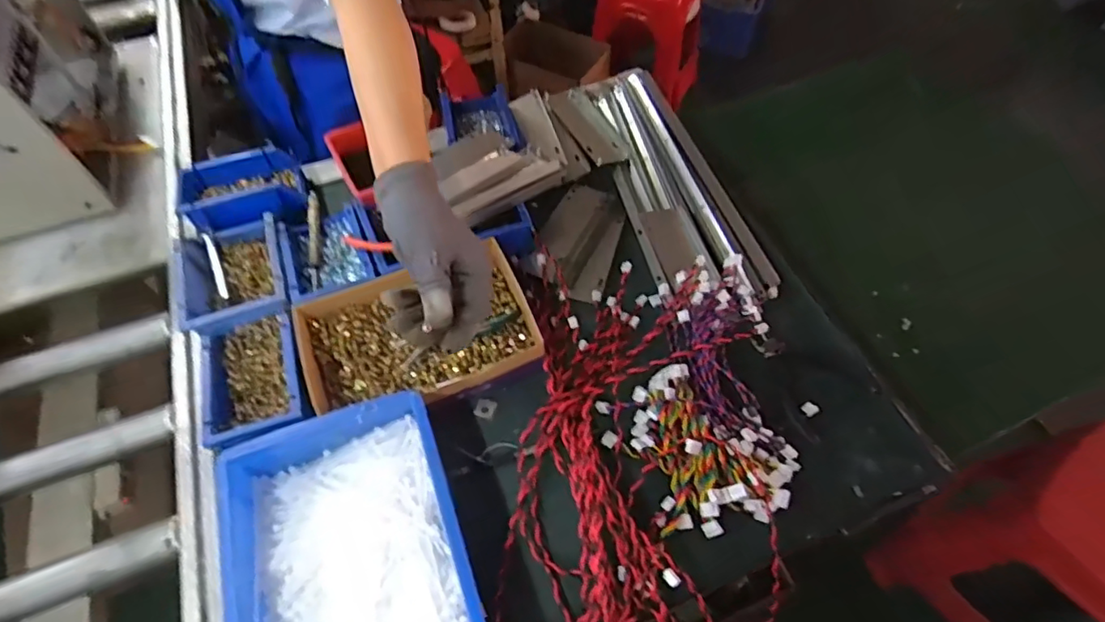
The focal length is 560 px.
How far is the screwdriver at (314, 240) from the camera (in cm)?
73.7
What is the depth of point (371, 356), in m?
0.639
